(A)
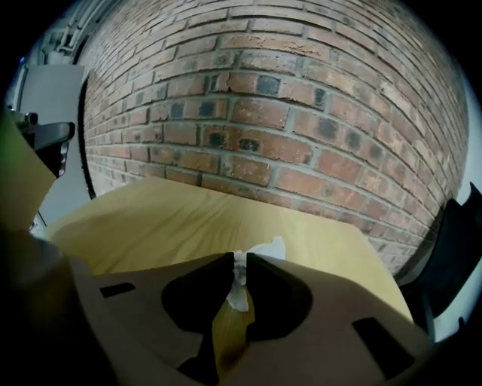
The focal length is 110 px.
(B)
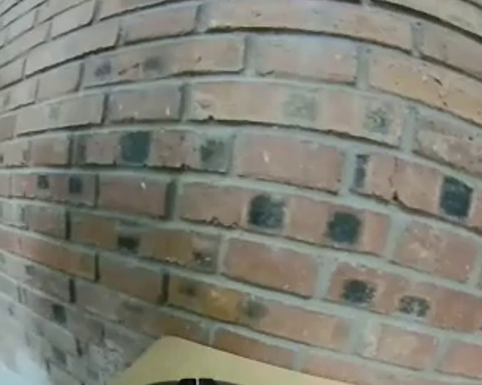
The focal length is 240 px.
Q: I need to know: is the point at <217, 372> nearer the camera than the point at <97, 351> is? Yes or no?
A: Yes
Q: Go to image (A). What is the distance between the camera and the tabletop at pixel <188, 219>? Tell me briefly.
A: Somewhere near 17.4 cm.
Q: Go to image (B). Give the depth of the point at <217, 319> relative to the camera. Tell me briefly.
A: 26.8 cm, roughly.
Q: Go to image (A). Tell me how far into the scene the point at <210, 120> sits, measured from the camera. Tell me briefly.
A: Looks like 21.4 cm.
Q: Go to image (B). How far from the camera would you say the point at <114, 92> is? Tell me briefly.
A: Looks like 30.5 cm.
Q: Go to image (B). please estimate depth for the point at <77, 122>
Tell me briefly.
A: About 31.7 cm.
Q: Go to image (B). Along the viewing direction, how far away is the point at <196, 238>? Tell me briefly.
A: I'd estimate 27.7 cm.
